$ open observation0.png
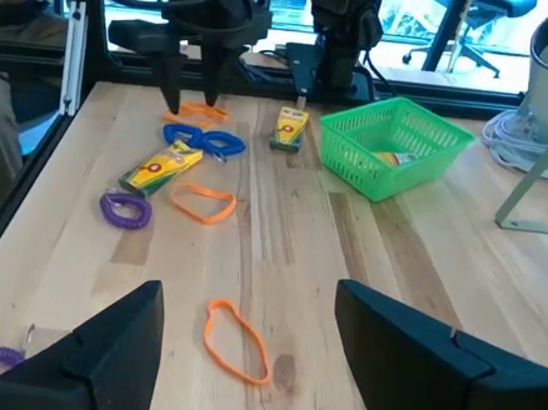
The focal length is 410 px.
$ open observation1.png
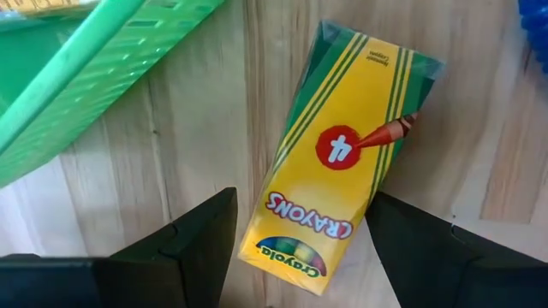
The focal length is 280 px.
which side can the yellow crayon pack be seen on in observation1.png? right
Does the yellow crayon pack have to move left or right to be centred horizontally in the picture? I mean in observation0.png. right
